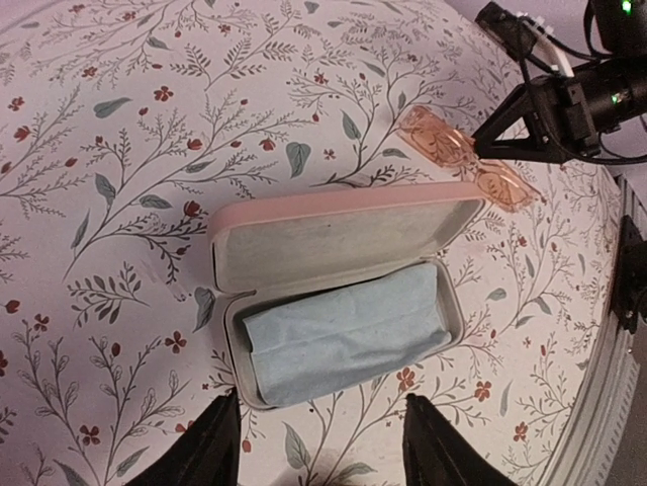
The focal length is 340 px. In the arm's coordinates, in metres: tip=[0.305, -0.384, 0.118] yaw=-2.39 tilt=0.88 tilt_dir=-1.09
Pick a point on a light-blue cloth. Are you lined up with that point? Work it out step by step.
Light-blue cloth: at (319, 344)
Going straight down, the gripper lands at: (267, 393)
Gap right in the picture ≈ 0.032 m
Gap up in the picture ≈ 0.030 m
Picture right, in the arm's axes = (cos(yaw), sin(yaw)) = (cos(-2.39), sin(-2.39)) = (-0.731, -0.683)
Picture up, in the arm's axes = (-sin(yaw), cos(yaw)) = (0.683, -0.731)
Move = gap right · picture right + gap up · picture up = 0.032 · (-0.731, -0.683) + 0.030 · (0.683, -0.731) = (-0.003, -0.044) m
Target = tip + move = (0.305, -0.384) + (-0.003, -0.044) = (0.302, -0.428) m
Distance to move = √((-0.003)² + (-0.044)²) = 0.044 m
Lined up (within 0.02 m)? 0.044 ≥ 0.02, so no
